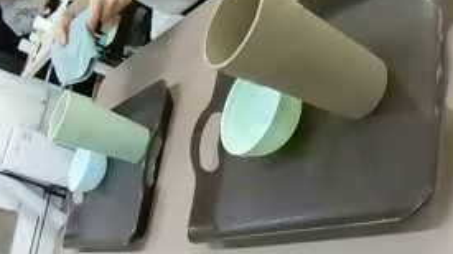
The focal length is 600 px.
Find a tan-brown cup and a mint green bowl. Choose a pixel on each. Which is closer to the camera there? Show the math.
Tan-brown cup: at (266, 40), depth ~ 46.5 cm
Mint green bowl: at (259, 119), depth ~ 62.8 cm
Depths: 46.5 < 62.8
Closer to the camera: tan-brown cup
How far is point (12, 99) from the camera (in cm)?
428.2
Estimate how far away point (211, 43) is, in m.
0.52
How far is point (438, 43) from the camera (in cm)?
51.1
